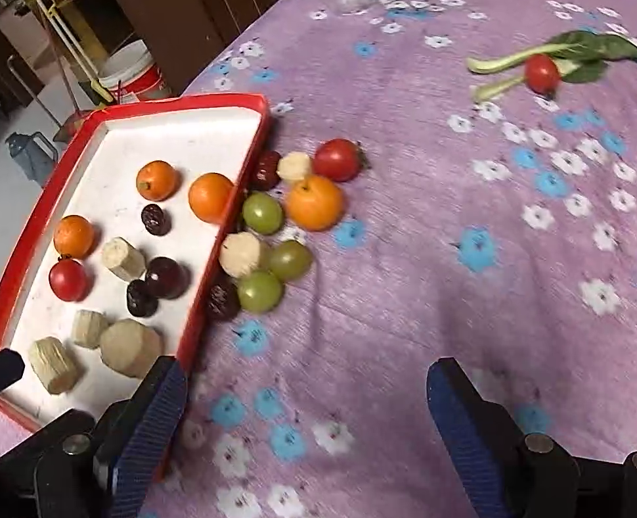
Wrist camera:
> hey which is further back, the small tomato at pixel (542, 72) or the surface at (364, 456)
small tomato at pixel (542, 72)
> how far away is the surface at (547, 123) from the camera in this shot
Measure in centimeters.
26.4
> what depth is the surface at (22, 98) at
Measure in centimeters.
264.0
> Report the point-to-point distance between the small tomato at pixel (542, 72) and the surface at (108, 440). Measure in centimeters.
35.1
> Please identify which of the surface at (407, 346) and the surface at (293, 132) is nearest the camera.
surface at (407, 346)
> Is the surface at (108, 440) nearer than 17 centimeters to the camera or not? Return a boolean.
true
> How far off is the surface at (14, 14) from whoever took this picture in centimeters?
283.3
